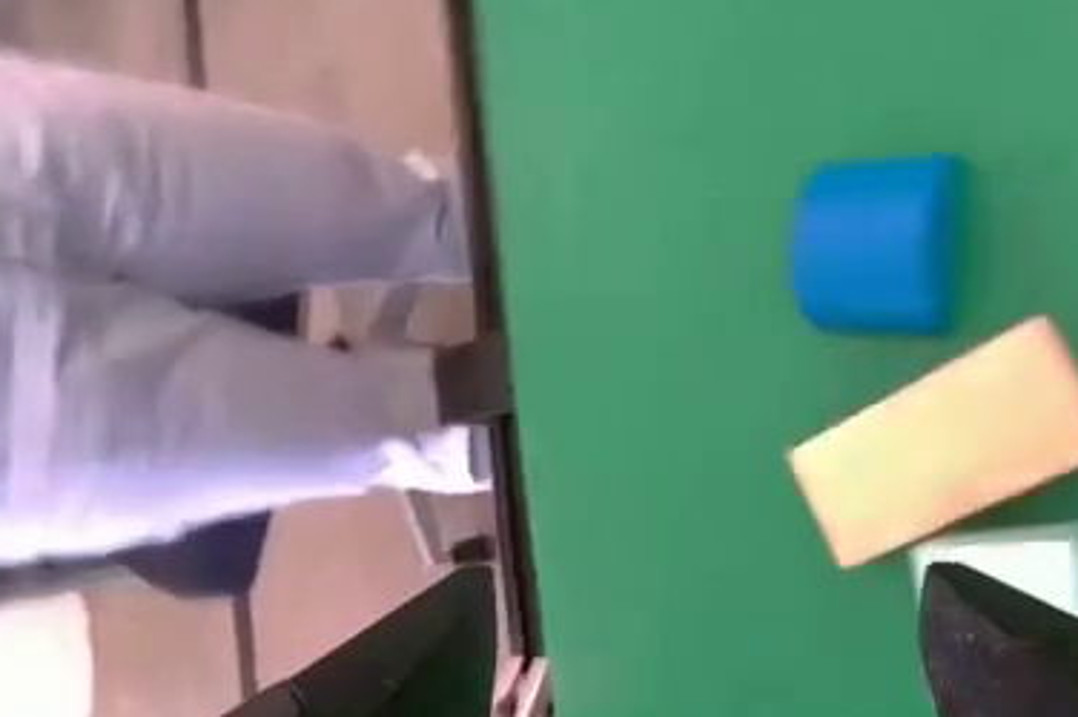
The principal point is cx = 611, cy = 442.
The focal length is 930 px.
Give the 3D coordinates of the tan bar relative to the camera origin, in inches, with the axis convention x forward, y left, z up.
(7.8, -2.8, 0.0)
